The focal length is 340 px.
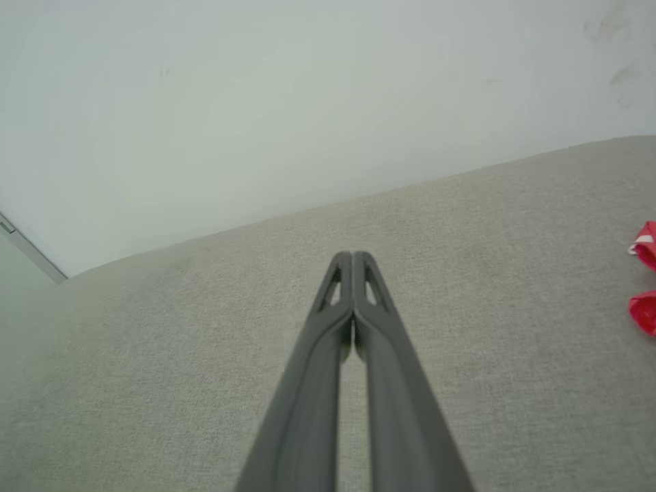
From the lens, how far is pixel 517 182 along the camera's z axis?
0.385 metres

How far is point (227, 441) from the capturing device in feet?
0.820

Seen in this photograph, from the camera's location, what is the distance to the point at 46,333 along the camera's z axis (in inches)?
19.72

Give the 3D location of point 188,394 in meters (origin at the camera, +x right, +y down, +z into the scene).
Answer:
(-0.121, 0.129, 0.297)

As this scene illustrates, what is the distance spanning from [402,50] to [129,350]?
1.889 feet

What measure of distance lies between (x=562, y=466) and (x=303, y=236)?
0.353 meters

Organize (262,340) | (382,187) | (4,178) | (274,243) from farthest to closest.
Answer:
(4,178), (382,187), (274,243), (262,340)

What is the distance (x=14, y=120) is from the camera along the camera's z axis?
0.737 meters

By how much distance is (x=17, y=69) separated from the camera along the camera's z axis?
667 millimetres

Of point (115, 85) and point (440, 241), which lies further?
point (115, 85)

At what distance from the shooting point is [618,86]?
1.662ft

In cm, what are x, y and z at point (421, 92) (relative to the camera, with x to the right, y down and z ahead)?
(16.2, -26.8, 56.8)

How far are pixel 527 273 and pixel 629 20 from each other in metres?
0.504

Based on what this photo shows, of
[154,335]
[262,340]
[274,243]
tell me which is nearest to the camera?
[262,340]

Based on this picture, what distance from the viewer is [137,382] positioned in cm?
33.3

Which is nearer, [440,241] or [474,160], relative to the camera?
[440,241]

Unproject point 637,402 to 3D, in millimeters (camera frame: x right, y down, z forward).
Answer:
(175, 89, 173)

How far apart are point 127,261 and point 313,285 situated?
0.477 meters

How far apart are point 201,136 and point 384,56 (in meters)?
0.385

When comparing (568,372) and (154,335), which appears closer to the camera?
(568,372)

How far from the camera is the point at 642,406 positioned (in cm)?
17.1

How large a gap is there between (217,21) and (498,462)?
686 mm

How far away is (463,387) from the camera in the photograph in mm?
216
